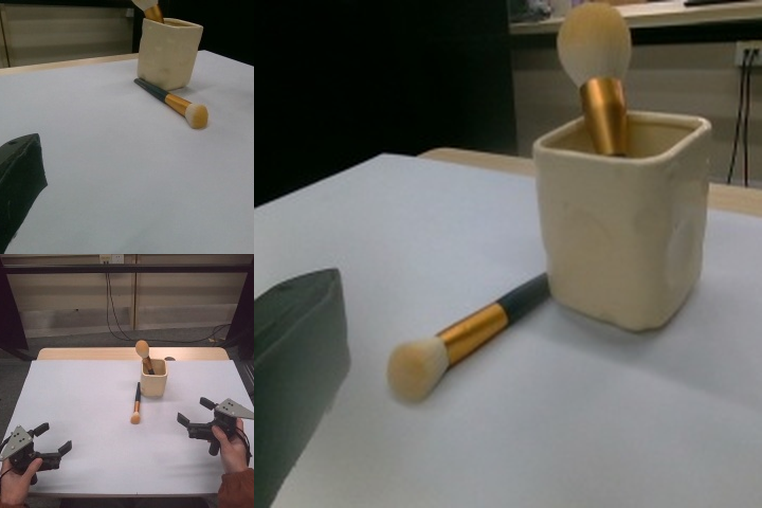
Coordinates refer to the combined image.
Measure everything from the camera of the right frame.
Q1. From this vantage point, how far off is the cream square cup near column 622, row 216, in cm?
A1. 22.7 centimetres

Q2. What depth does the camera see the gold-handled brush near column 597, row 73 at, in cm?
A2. 26.6 centimetres

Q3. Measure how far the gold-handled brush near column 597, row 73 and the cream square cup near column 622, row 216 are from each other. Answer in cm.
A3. 9.6 centimetres

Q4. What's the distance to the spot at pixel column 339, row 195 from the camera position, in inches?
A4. 21.4 inches

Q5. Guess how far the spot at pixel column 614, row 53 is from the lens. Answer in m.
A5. 0.264 metres

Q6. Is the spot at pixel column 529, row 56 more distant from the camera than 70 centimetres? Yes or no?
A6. yes

